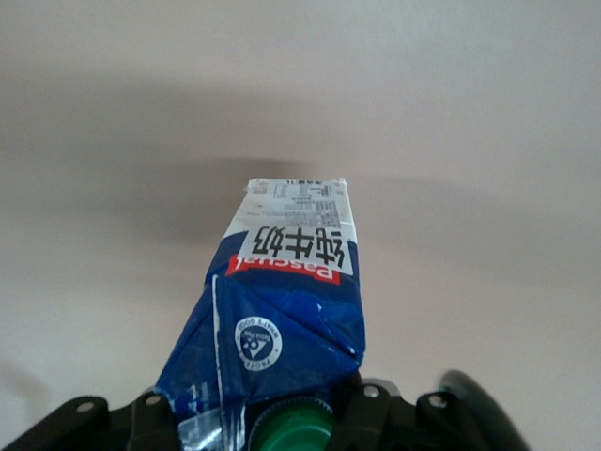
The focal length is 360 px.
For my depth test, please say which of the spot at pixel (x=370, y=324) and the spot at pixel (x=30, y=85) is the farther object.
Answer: That's the spot at pixel (x=370, y=324).
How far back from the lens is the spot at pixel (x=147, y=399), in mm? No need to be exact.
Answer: Somewhere near 110 mm.
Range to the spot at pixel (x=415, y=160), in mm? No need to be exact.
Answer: Depth: 402 mm.
